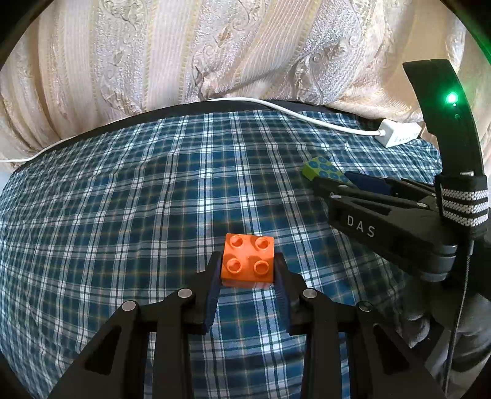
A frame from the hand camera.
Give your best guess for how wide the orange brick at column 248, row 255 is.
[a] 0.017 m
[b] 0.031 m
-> b
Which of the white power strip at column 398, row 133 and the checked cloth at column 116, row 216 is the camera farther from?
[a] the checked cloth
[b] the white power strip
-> b
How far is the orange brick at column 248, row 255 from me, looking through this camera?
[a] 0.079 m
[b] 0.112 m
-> b
